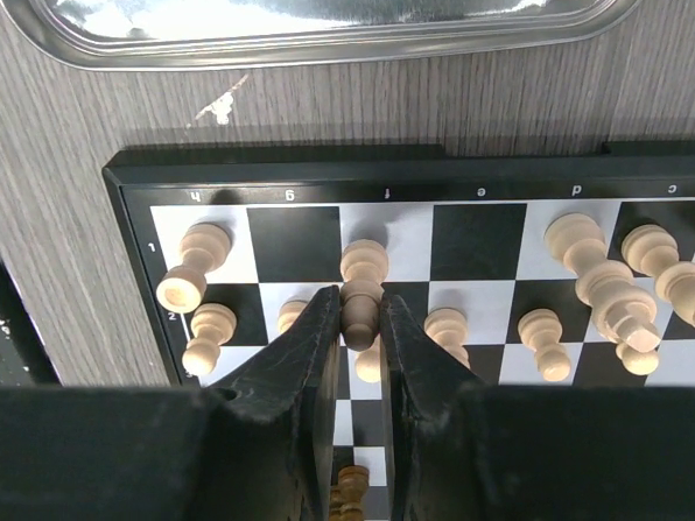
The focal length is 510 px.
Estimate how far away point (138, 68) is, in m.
0.16
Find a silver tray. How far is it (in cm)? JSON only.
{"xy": [113, 14], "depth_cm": 15.2}
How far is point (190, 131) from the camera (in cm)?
17.4
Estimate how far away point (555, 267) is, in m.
0.18
